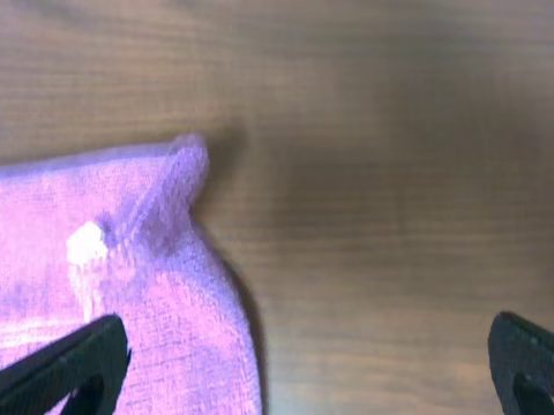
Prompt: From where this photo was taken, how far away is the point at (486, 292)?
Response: roughly 7.3 inches

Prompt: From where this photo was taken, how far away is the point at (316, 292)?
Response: roughly 7.4 inches

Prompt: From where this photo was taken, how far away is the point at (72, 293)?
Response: roughly 7.7 inches

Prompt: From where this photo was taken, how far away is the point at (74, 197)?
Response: roughly 8.1 inches

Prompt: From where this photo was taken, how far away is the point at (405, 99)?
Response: roughly 8.2 inches

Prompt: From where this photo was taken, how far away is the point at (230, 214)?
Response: roughly 7.9 inches

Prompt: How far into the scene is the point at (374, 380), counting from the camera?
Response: roughly 7.1 inches

